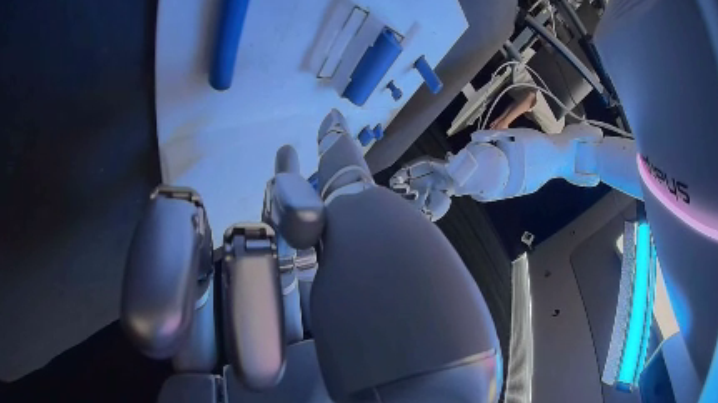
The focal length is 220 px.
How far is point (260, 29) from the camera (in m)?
0.11
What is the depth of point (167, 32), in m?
0.08
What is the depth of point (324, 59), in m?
0.15
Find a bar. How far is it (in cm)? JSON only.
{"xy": [373, 64], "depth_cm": 16.9}
